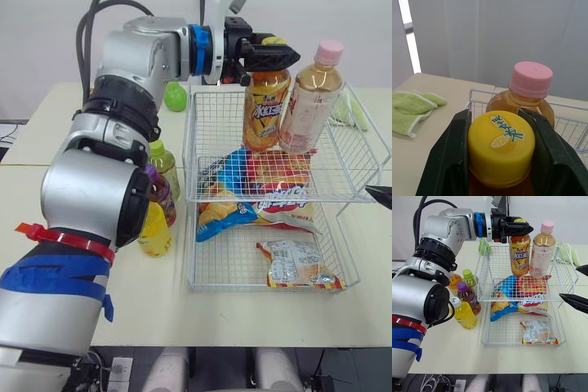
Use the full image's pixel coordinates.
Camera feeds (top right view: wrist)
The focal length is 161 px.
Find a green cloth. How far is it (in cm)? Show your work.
Location: (405, 110)
Edges: (402, 134), (417, 92)
Size in the image = √((417 − 402)² + (134 − 92)²) = 45 px
Physical size ≈ 13.4 cm
Depth = focal length × physical size ÷ size in the image = 161 × 13.4 ÷ 45 = 47.9 cm
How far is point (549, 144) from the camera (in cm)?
6.2
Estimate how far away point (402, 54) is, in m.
0.81
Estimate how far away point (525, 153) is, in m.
0.06
